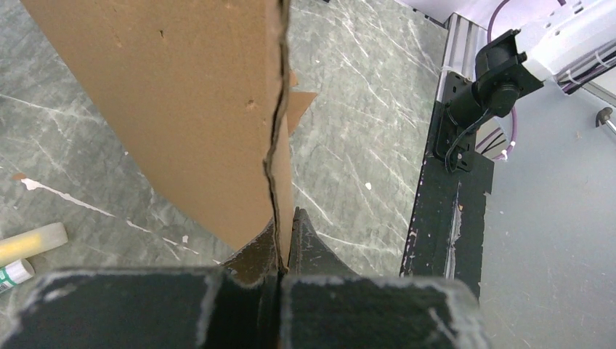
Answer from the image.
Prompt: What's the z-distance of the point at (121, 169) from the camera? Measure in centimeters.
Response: 34.9 cm from the camera.

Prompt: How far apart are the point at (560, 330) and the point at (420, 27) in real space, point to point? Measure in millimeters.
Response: Estimated: 560 mm.

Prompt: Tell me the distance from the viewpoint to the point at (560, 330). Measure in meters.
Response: Maybe 0.434 m.

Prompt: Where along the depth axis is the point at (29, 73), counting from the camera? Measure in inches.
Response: It's 14.2 in away.

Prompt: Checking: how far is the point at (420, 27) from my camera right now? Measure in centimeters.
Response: Its depth is about 62.3 cm.

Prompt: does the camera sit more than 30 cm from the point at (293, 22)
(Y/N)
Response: Y

